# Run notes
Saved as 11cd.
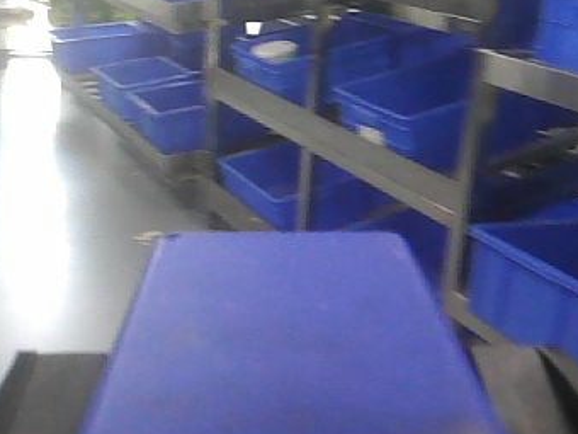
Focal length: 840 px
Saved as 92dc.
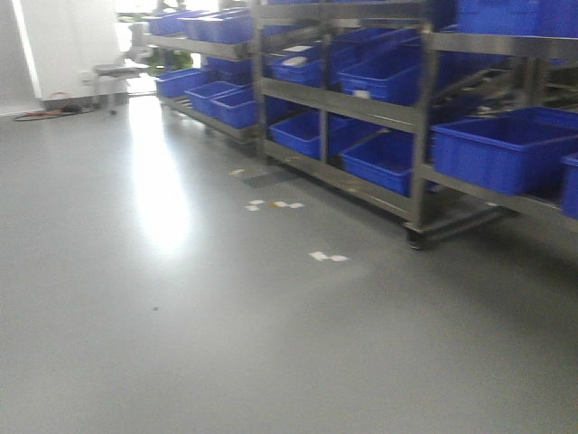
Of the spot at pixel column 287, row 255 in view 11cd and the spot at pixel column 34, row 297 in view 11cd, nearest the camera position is the spot at pixel column 287, row 255 in view 11cd.
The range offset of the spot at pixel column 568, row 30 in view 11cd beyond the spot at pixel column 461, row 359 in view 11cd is 124 centimeters.
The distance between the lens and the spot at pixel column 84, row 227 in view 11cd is 295 centimeters.
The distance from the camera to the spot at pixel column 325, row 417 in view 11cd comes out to 8 centimeters.
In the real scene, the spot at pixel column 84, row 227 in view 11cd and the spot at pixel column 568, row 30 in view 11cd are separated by 202 centimeters, point to point.
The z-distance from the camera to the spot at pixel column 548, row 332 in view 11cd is 140 centimeters.
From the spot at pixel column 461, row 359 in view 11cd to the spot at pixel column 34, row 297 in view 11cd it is 246 centimeters.
